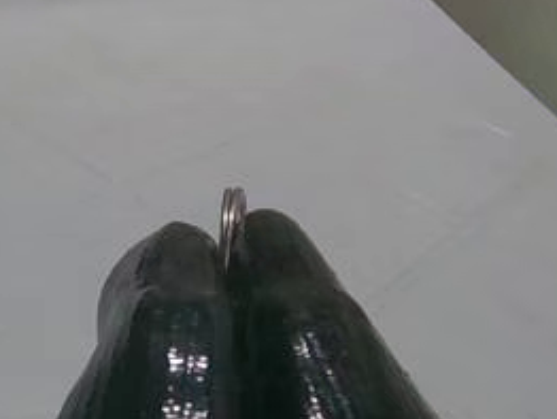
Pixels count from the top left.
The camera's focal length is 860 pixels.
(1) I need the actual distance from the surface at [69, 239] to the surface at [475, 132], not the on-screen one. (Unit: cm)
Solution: 24.6 cm.
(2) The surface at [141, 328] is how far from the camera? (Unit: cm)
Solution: 6.9 cm.
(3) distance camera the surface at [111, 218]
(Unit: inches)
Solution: 12.4 in.
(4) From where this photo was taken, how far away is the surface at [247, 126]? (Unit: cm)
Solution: 42.1 cm.
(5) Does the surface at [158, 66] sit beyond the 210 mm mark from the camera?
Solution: Yes.
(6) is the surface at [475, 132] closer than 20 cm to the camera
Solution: No.
